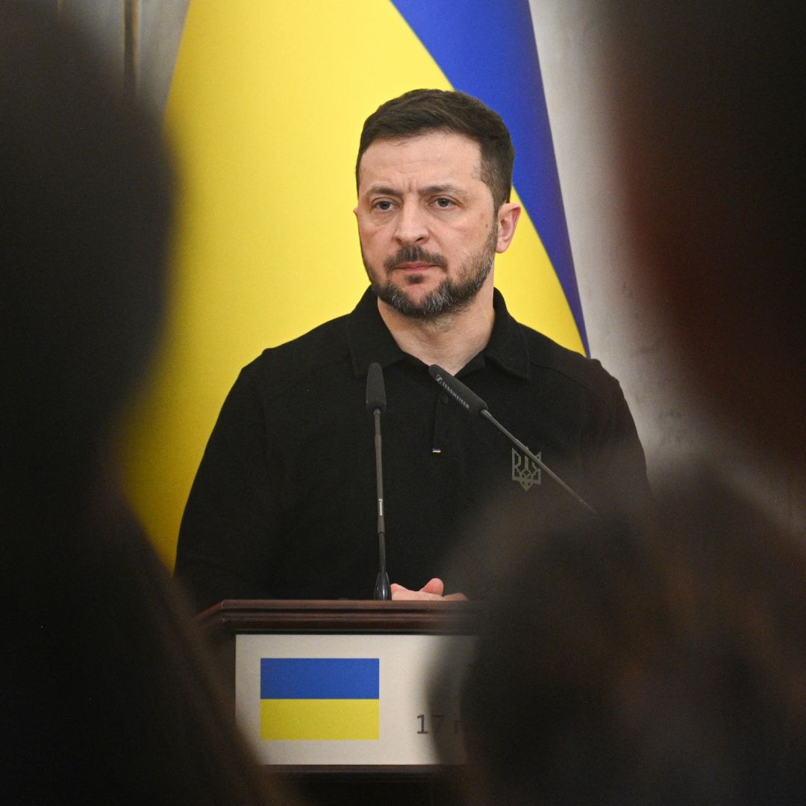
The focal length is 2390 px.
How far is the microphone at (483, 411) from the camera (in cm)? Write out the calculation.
Edges: (429, 368), (592, 509)
Real size across the view ≈ 39.7 cm
Apparent size = √((592 − 429)² + (509 − 368)²) = 216 px
Depth = focal length × real size ÷ apparent size = 2390 × 39.7 ÷ 216 = 439.3 cm
